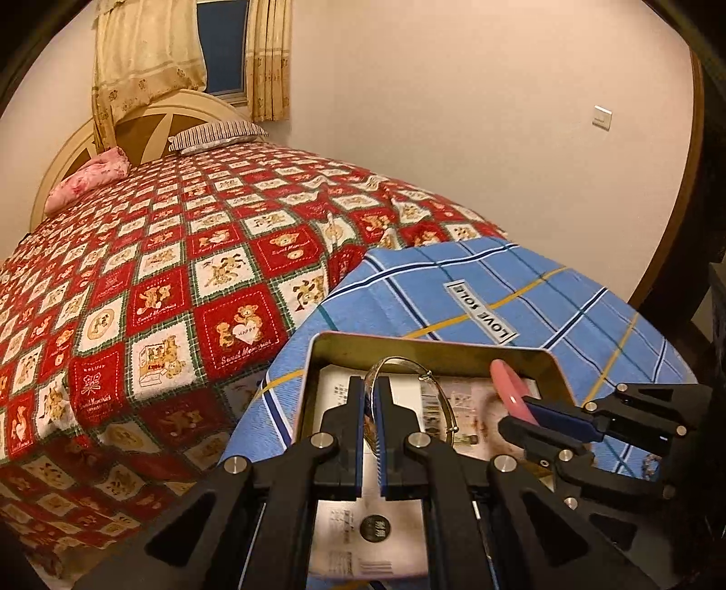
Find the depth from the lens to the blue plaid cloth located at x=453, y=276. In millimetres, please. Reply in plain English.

321 mm, roughly.

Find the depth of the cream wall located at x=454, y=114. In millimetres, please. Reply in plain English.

1179 mm, roughly.

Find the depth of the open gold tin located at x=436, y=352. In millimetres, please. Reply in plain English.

199 mm, roughly.

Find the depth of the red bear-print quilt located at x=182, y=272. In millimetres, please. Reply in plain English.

306 mm, roughly.

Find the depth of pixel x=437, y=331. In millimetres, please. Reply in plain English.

260 mm, roughly.

